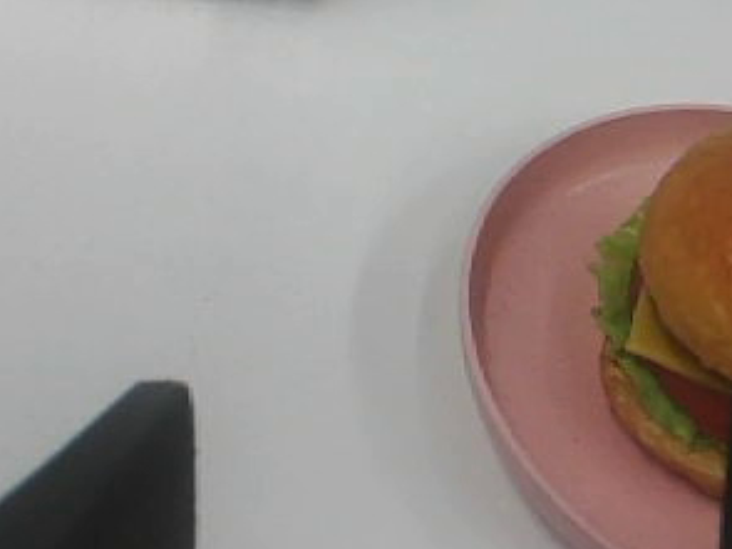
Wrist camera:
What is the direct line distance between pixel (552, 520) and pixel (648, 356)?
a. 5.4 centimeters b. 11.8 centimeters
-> a
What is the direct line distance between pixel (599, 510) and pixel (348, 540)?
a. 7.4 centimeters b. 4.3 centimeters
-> a
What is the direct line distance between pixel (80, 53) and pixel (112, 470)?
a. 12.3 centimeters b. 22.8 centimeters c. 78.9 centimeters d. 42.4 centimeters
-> d
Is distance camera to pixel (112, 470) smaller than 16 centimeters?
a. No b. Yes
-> b
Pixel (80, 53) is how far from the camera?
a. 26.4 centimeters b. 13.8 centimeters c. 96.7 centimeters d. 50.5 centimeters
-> d
